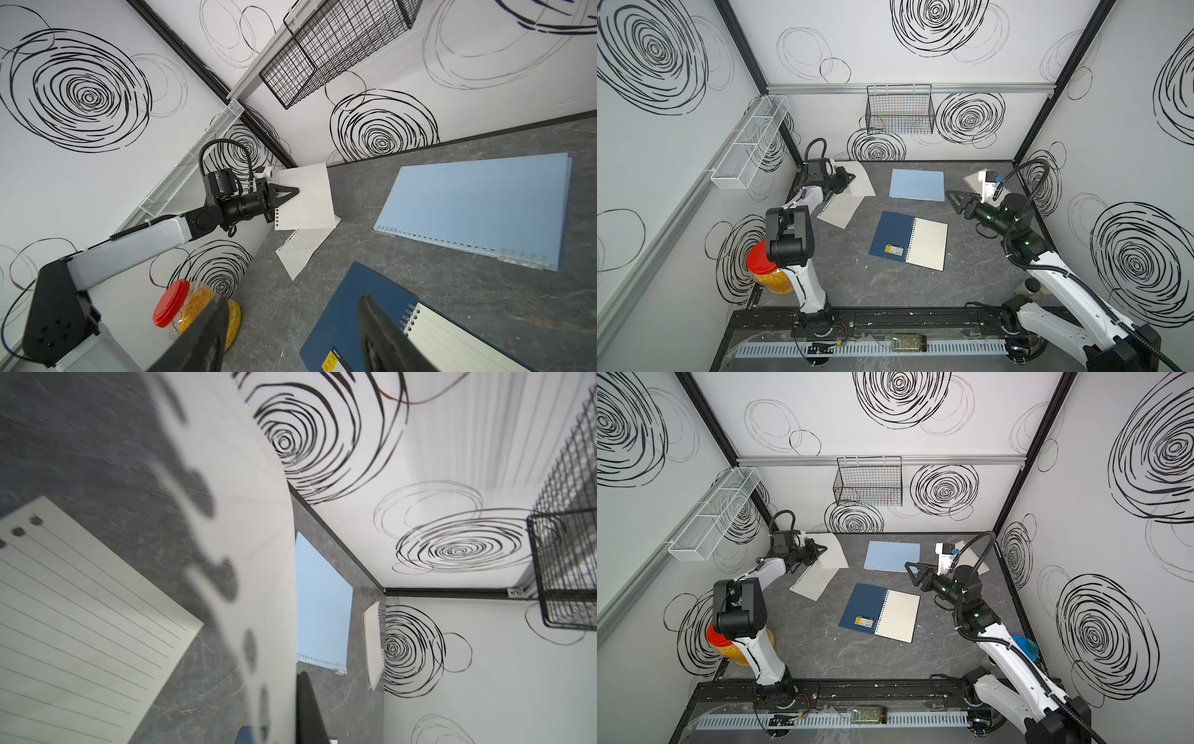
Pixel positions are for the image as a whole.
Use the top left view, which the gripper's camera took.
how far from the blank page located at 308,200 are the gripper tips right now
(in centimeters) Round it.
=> 42 cm
